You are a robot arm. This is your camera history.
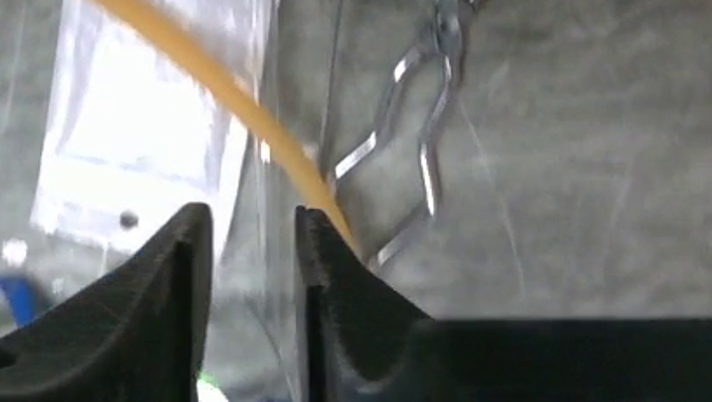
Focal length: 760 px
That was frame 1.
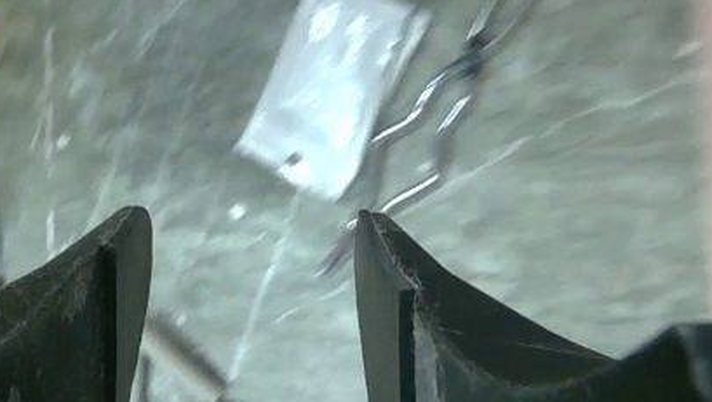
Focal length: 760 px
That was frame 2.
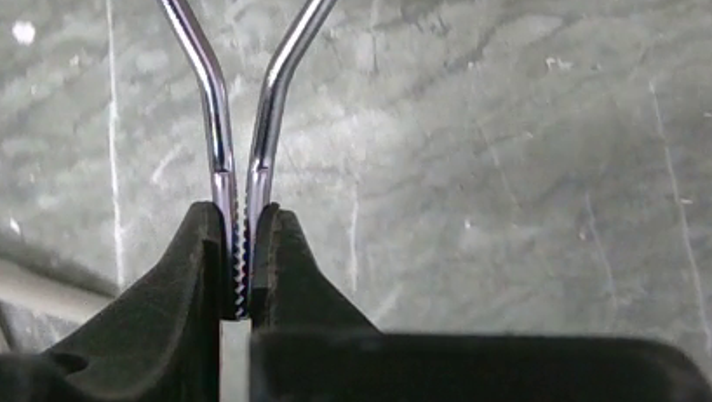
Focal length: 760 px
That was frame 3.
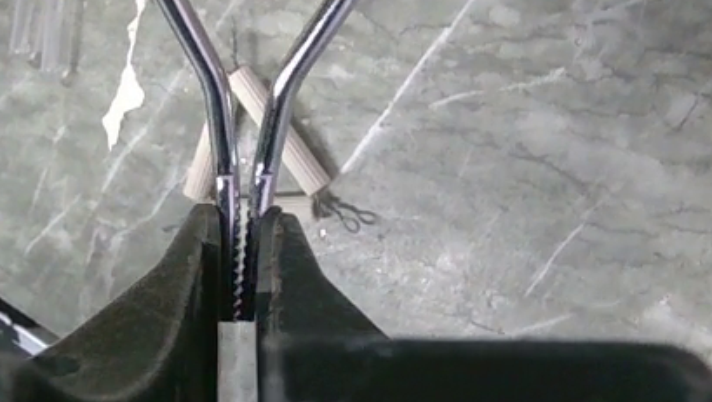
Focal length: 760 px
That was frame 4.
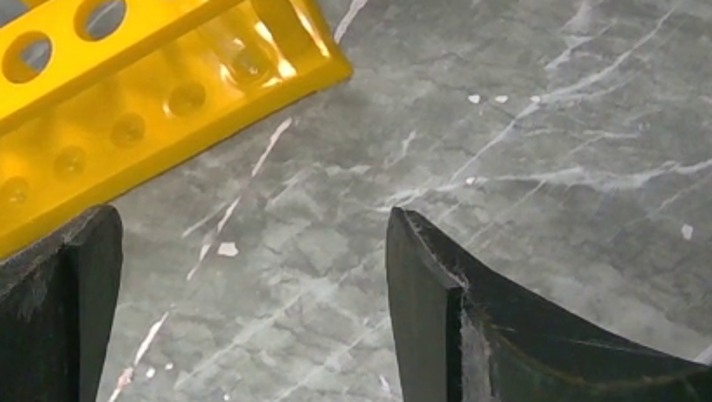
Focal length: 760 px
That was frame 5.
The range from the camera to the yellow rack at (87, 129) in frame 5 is 34.1 centimetres.
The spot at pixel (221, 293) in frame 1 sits 23.8 centimetres from the camera.
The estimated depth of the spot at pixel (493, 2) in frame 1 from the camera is 21.2 centimetres.
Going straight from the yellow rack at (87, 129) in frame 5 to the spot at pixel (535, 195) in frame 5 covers 20.0 centimetres.
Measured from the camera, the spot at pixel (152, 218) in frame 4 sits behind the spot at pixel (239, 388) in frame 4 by 28.6 centimetres.
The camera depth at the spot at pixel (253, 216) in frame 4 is 13.7 centimetres.
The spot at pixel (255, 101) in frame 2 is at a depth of 36.8 centimetres.
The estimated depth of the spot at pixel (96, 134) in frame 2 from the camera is 39.8 centimetres.
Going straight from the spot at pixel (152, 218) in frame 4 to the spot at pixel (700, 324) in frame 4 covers 21.4 centimetres.
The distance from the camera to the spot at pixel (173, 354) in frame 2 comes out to 39.4 centimetres.
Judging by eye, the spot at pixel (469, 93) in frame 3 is 20.7 centimetres from the camera.
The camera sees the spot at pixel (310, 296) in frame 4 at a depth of 9.9 centimetres.
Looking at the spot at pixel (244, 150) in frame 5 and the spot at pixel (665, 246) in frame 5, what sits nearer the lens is the spot at pixel (665, 246) in frame 5.
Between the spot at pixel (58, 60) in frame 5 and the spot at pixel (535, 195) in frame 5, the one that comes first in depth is the spot at pixel (58, 60) in frame 5.
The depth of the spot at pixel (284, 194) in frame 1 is 22.8 centimetres.
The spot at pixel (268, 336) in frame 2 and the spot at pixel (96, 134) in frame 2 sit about 14.2 centimetres from each other.
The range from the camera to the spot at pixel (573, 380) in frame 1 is 3.6 centimetres.
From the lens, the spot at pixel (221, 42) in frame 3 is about 20.6 centimetres away.
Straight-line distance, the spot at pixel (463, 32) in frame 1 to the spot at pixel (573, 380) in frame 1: 18.8 centimetres.
